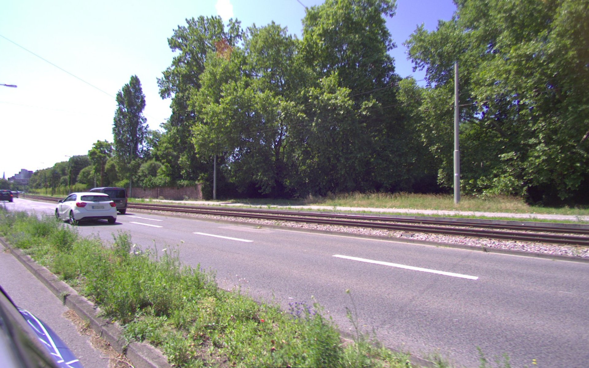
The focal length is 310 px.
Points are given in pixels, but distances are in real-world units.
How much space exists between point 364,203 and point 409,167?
9816 millimetres

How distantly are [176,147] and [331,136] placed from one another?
2677 cm

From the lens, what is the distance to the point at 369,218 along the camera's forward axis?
50.6 feet

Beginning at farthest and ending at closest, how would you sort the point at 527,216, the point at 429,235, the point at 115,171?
1. the point at 115,171
2. the point at 527,216
3. the point at 429,235

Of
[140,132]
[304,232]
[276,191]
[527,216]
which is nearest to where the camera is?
[304,232]

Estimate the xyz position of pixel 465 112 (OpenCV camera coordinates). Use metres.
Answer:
(15.46, -6.03, 26.94)

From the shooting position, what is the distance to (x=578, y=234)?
10253mm

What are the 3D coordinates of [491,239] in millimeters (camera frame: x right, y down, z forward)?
(6130, 1655, 9289)

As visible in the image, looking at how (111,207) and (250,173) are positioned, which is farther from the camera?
(250,173)

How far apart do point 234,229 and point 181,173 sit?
34.2 meters

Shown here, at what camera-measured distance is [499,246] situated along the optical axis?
8.34 metres

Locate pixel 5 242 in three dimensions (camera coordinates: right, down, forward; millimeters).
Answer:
(-7535, 1542, 8122)

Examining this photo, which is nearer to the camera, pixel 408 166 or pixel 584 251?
pixel 584 251

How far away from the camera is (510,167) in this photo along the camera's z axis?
80.6 ft

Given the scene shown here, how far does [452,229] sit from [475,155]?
18.1 m

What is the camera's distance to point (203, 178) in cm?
4067

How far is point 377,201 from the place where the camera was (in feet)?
81.6

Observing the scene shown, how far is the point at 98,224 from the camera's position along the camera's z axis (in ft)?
46.0

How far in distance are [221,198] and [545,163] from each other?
1300 inches

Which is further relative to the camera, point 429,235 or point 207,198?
point 207,198

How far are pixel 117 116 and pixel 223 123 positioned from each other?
3970cm

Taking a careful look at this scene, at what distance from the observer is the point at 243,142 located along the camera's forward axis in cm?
3471

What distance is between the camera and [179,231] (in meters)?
11.5
